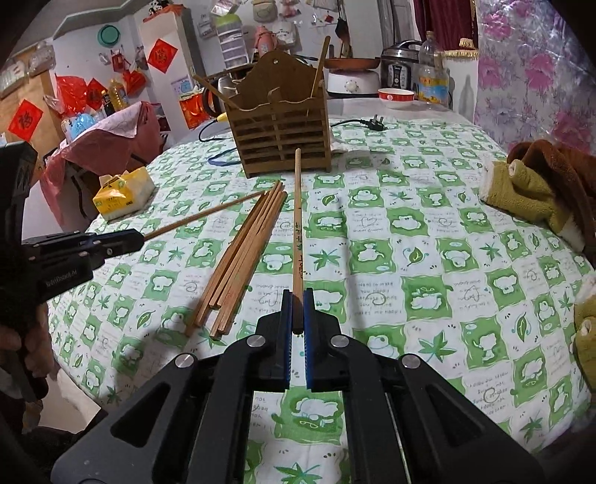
> Give the pixel coordinates of a wooden holder. Don't guess: give none if it isn't shown.
(283, 134)
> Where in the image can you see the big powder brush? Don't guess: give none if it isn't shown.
none
